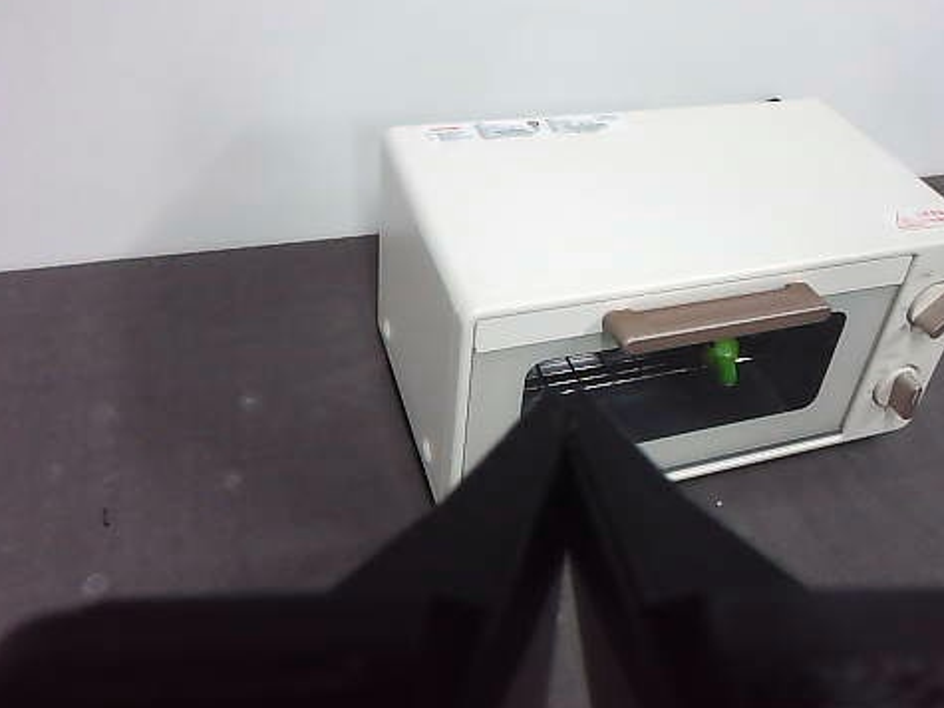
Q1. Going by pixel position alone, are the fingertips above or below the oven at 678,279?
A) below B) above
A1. A)

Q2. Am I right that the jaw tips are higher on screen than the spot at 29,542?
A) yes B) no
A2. A)

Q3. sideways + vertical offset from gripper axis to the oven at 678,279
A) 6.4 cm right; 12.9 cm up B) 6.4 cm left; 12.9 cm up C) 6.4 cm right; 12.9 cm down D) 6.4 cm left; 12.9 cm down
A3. C)

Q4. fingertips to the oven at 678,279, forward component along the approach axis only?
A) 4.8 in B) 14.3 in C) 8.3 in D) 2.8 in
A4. B)

